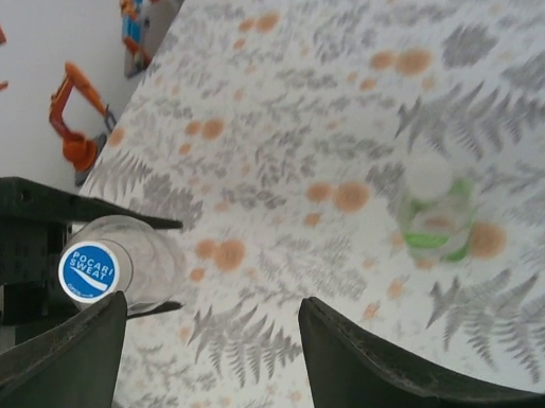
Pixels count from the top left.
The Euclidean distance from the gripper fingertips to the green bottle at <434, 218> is 26.1 cm.
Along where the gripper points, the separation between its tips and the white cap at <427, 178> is 16.3 cm.
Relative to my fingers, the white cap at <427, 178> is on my right.
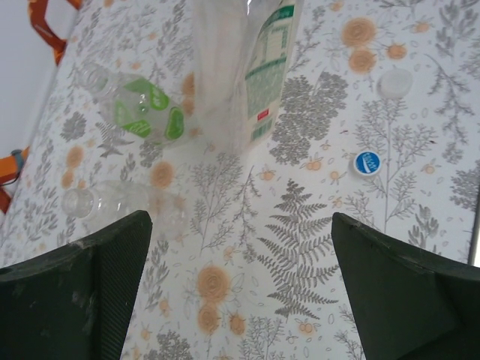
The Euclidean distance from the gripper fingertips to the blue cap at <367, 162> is 22.3 cm.
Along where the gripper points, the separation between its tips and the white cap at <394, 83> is 22.2 cm.
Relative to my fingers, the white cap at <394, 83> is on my right.
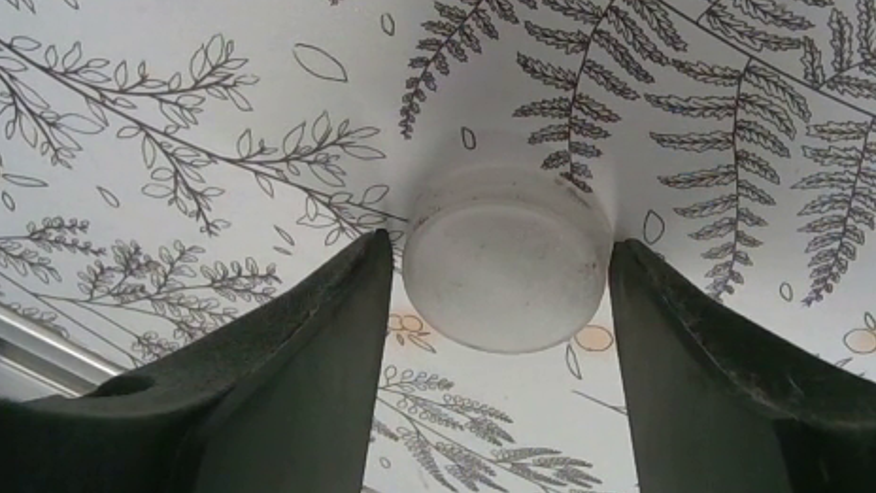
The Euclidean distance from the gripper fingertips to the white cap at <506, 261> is 1.3 cm.
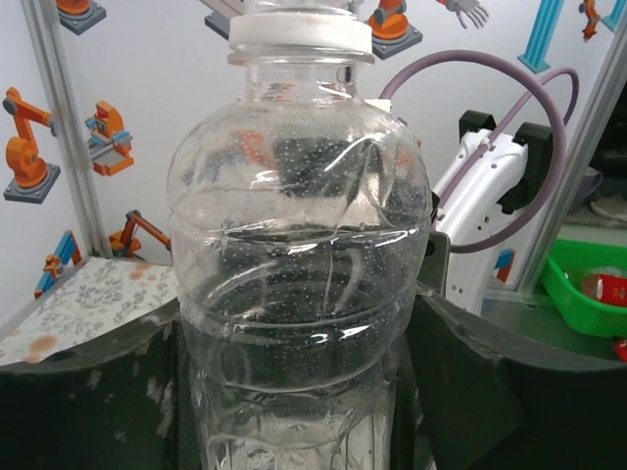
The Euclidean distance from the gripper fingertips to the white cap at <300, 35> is 8.8 cm.
